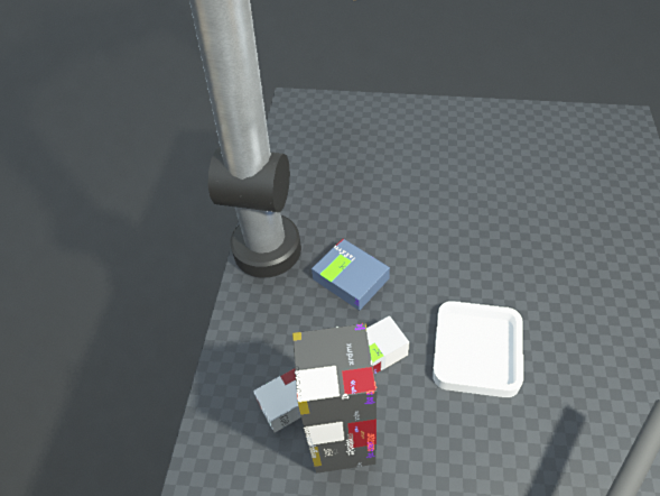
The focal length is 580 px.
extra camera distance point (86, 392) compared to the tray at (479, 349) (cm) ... 79
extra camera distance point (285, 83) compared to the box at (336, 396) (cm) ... 178
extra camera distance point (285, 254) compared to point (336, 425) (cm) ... 26
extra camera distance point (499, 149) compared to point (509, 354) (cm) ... 24
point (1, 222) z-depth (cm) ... 191
